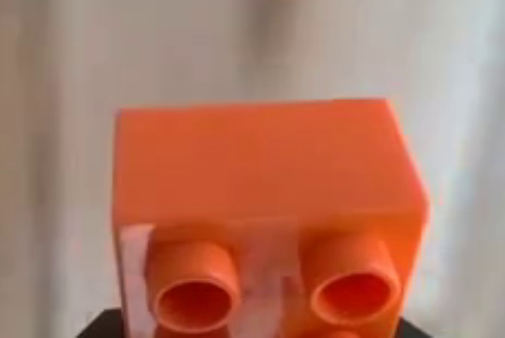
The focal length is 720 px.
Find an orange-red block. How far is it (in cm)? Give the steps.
Location: (267, 191)
Edge pixels: (126, 319), (399, 306)
Apparent size = sqrt((399 - 126)**2 + (319 - 306)**2) = 273 px
Real size ~ 2.8 cm
Depth = focal length * real size / apparent size = 720 * 2.8 / 273 = 7.4 cm
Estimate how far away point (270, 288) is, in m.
0.074
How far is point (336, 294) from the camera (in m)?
0.073
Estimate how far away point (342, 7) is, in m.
0.137
